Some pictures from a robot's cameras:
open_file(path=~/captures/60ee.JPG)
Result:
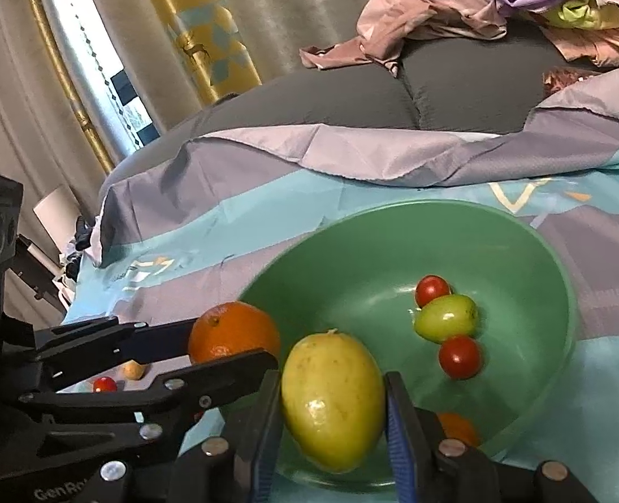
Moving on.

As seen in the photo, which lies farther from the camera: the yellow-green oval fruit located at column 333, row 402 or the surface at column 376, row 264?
the surface at column 376, row 264
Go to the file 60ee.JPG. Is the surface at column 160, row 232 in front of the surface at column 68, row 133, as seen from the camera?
yes
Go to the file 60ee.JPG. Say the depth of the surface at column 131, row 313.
42.8 centimeters
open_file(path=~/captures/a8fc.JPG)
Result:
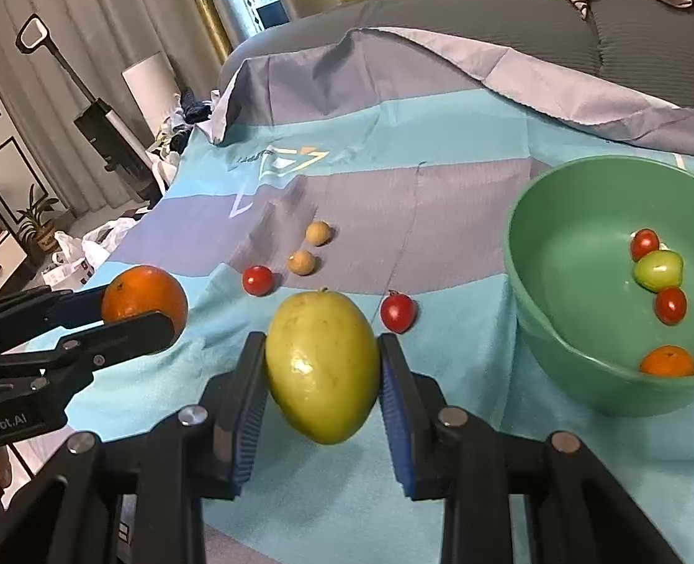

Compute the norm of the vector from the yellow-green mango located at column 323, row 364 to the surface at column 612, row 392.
16.5 centimeters
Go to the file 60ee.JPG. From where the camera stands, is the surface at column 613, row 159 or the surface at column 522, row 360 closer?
the surface at column 522, row 360
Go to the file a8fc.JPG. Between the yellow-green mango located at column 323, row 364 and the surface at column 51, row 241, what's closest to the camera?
the yellow-green mango located at column 323, row 364
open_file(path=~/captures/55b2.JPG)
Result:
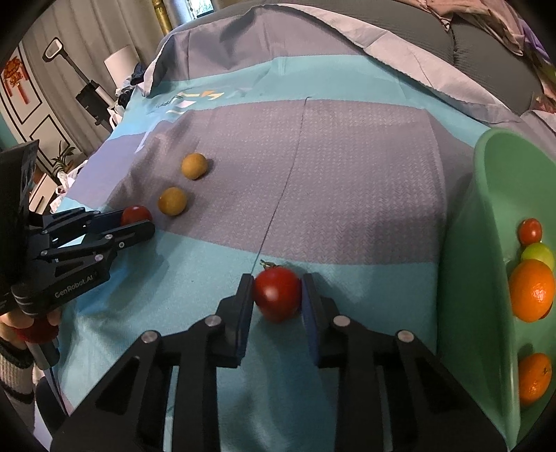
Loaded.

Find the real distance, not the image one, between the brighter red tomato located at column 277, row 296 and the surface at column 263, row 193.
9.0 centimeters
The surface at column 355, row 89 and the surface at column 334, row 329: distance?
31.4 centimeters
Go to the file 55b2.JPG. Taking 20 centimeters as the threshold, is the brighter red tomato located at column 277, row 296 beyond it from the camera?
no
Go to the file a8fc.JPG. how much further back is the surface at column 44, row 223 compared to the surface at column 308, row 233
143.2 centimeters
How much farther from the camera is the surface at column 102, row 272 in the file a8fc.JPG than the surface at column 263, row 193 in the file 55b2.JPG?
35.7 centimeters
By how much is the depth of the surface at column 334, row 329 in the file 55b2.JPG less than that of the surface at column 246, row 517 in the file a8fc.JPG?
14.0 centimeters
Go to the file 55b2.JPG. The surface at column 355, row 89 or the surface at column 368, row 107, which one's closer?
the surface at column 368, row 107
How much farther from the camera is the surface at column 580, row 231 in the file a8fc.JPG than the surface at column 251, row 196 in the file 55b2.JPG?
10.9 centimeters
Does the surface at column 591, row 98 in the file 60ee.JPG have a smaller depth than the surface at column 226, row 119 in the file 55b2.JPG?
no
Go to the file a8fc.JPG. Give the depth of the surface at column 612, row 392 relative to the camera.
16.1 centimeters
